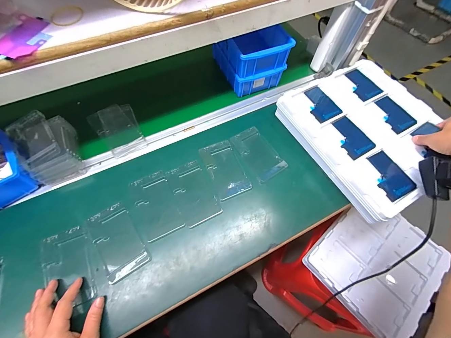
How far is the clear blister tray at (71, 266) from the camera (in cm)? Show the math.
Edge pixels: (64, 231), (76, 306)
Real size: about 12.8 cm
Size in pixels = sqrt((76 - 64)^2 + (306 - 231)^2) = 76 px
Focal length: about 210 px
Depth = focal length * real size / size in pixels = 210 * 12.8 / 76 = 35.4 cm
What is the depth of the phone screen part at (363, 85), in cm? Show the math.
Edge pixels: (346, 73), (374, 97)
Real size: about 8.9 cm
Size in pixels = sqrt((374 - 346)^2 + (97 - 73)^2) = 37 px
Depth = focal length * real size / size in pixels = 210 * 8.9 / 37 = 50.5 cm
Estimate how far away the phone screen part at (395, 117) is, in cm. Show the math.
Edge pixels: (377, 100), (408, 128)
Real size: about 9.5 cm
Size in pixels = sqrt((408 - 377)^2 + (128 - 100)^2) = 42 px
Depth = focal length * real size / size in pixels = 210 * 9.5 / 42 = 47.5 cm
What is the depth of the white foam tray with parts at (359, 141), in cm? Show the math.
Edge pixels: (313, 80), (416, 200)
Real size: about 35.6 cm
Size in pixels = sqrt((416 - 313)^2 + (200 - 80)^2) = 158 px
Depth = focal length * real size / size in pixels = 210 * 35.6 / 158 = 47.3 cm
